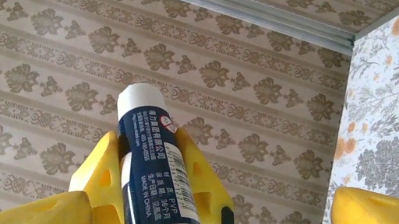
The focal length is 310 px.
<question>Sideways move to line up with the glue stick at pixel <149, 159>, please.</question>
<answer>left 2.2cm</answer>
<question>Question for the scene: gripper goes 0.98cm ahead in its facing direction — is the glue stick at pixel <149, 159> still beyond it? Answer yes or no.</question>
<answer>yes</answer>
